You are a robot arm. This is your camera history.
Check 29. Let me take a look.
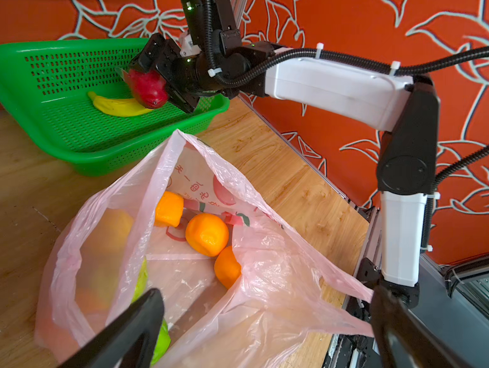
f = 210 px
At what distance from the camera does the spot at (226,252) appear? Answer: 14.7 in
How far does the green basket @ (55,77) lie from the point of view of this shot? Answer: 17.9 in
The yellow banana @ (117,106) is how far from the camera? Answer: 19.1 in
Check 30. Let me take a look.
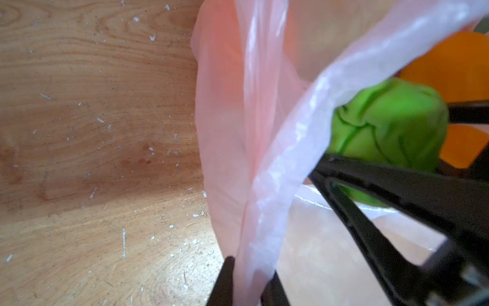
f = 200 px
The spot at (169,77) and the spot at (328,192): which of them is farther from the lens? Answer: The spot at (169,77)
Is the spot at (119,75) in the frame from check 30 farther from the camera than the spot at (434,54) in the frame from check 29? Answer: No
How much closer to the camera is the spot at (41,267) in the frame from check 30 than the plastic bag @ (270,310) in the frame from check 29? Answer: 6.6 in
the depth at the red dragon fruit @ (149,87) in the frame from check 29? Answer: 16.4 in
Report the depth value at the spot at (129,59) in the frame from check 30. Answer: 6.6 in
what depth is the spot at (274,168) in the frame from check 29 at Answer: 24.0 in
